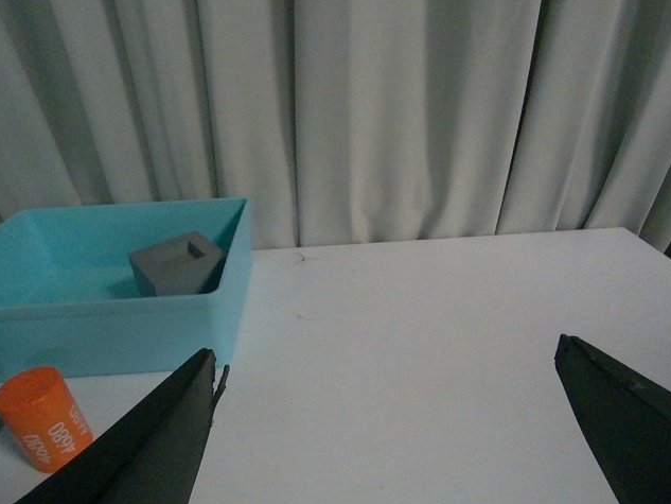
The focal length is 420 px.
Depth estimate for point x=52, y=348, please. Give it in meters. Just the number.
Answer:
0.417
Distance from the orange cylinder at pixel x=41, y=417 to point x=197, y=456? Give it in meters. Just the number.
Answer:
0.314
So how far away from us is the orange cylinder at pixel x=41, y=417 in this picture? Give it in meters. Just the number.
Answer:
0.319
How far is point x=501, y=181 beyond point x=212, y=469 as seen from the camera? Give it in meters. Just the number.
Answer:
0.284
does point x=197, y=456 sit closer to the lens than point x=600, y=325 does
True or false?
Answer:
true
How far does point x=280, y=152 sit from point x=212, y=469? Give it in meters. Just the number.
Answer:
0.402
